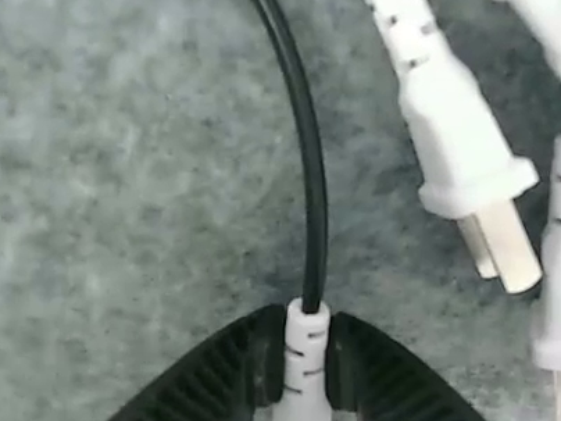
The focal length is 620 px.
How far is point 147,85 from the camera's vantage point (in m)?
0.11

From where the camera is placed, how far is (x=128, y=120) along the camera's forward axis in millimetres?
111

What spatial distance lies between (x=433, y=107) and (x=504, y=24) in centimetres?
2.3

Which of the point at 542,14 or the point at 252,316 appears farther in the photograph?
the point at 252,316

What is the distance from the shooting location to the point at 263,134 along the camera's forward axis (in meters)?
0.11

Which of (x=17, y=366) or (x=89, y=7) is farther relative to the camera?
(x=17, y=366)

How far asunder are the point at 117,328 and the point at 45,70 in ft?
0.16

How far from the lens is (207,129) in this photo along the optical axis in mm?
111

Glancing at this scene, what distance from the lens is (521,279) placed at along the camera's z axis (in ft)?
0.32

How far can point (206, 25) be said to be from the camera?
10.5cm

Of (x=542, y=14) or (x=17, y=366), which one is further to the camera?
(x=17, y=366)

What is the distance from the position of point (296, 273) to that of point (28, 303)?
0.05 meters

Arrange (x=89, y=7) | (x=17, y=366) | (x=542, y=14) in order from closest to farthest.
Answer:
1. (x=542, y=14)
2. (x=89, y=7)
3. (x=17, y=366)

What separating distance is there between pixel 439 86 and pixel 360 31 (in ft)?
0.06

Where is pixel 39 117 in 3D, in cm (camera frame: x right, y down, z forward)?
(-4.0, -1.5, 11.1)

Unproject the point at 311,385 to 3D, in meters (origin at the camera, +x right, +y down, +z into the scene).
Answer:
(0.006, 0.032, 0.113)

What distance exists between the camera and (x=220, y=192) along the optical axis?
11.5 cm

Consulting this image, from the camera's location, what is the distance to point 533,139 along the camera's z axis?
11.1cm

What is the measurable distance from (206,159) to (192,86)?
1.3 cm

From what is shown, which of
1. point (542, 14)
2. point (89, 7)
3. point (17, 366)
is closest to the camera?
point (542, 14)

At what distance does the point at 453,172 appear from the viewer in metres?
0.10

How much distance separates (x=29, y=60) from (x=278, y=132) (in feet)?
0.14

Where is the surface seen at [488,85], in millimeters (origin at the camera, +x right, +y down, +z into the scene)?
(37, -22, 108)
